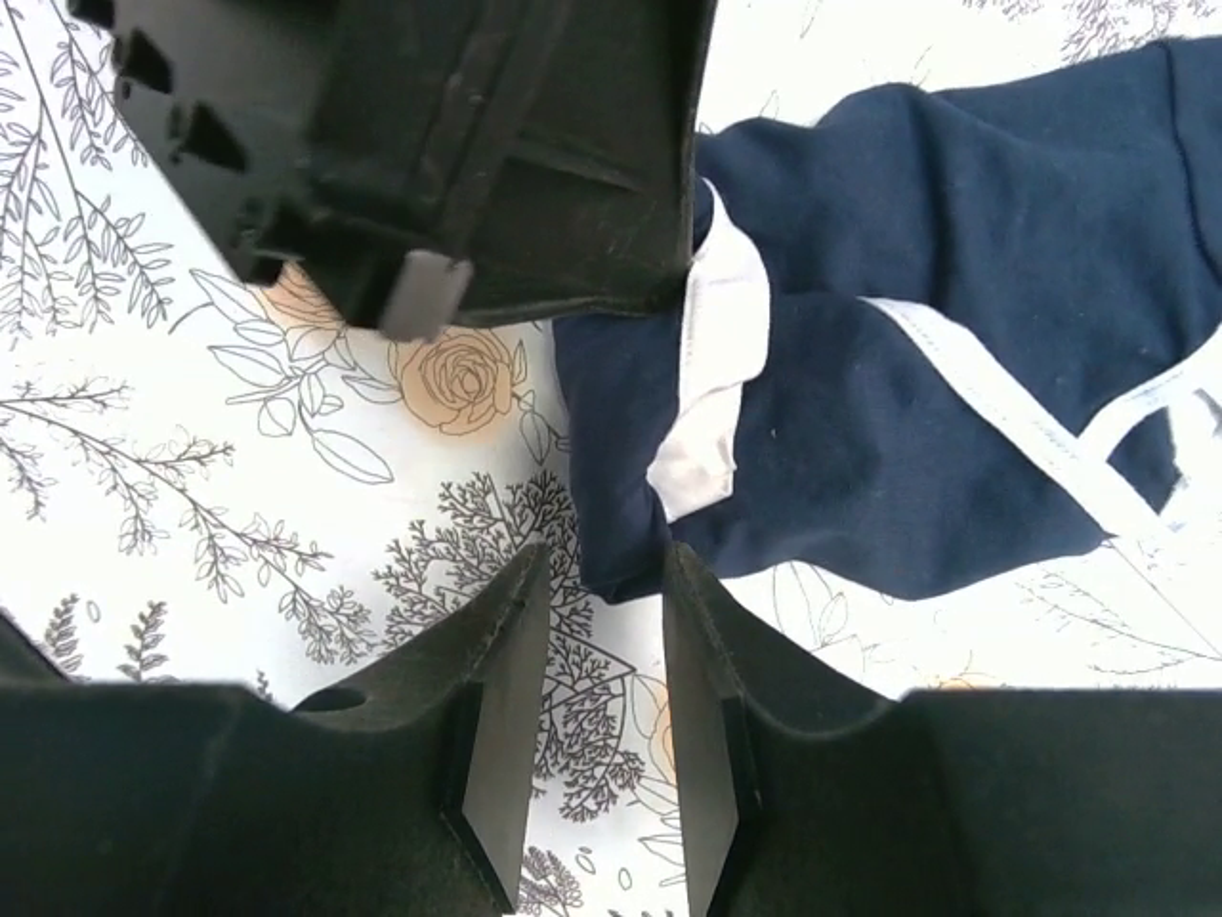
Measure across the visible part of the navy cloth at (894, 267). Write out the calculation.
Physical span ≈ 10.7 cm
Edge pixels: (867, 90), (945, 590)
Span in the image = √((945 - 867)² + (590 - 90)²) = 506 px
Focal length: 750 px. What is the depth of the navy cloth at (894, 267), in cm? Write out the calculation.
Depth = focal length · physical span / span in the image = 750 · 10.7 / 506 = 15.9 cm
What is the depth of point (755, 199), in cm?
15.9
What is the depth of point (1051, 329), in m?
0.160
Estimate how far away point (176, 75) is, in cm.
7.3
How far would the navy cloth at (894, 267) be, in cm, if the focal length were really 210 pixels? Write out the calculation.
Depth = focal length · physical span / span in the image = 210 · 10.7 / 506 = 4.4 cm
